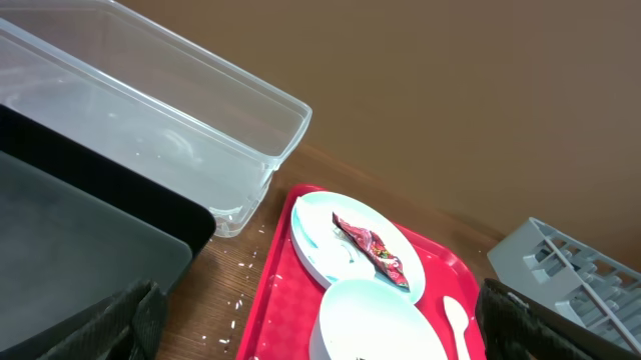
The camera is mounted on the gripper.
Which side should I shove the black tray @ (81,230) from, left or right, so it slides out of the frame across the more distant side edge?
Left.

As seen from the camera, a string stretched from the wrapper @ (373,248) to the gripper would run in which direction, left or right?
Left.

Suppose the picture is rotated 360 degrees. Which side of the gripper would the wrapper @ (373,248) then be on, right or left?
Right.

